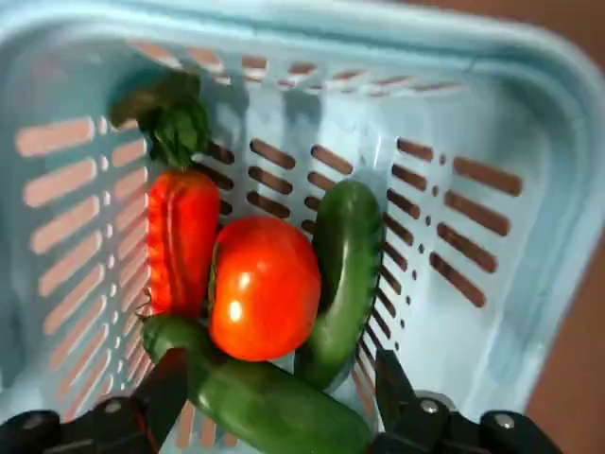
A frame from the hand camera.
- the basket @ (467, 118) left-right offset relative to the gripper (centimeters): 8.0 right
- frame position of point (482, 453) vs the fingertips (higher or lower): lower
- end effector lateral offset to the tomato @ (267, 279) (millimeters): 11 left
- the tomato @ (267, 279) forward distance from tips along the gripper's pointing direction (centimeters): 4.8
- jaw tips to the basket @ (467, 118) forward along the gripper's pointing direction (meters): 0.016
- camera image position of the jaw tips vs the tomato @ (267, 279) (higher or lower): lower
